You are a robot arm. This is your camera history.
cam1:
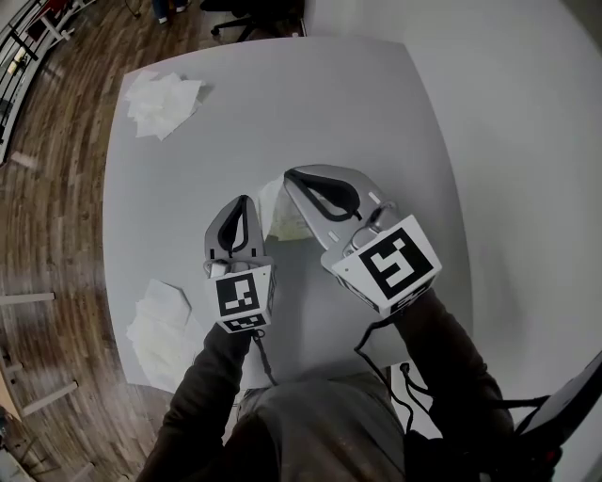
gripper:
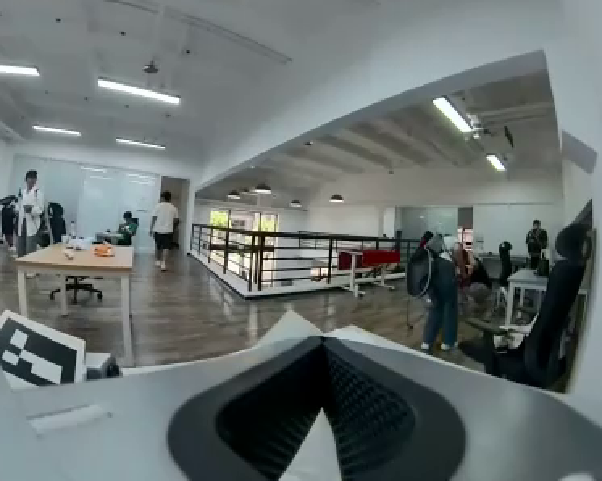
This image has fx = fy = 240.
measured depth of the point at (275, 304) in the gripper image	3.4 metres
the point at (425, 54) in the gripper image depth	1.3 metres
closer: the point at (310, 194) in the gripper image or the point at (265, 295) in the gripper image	The point at (265, 295) in the gripper image
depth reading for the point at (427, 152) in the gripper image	4.8 metres
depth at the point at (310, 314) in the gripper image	3.2 metres
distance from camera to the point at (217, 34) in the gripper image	2.4 metres
